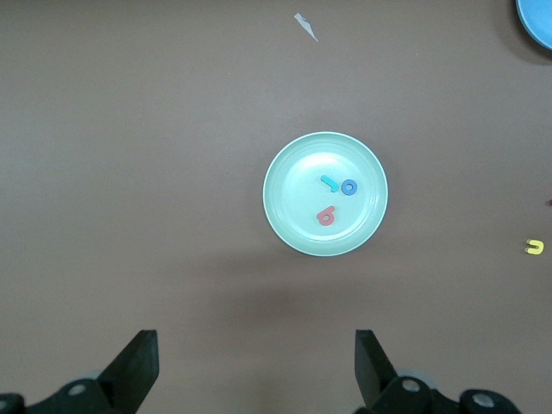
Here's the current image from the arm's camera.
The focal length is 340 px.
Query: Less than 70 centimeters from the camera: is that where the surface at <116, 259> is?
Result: yes
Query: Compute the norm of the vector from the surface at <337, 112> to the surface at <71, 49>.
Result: 44.5 centimeters
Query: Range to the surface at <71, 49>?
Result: 53.9 centimeters
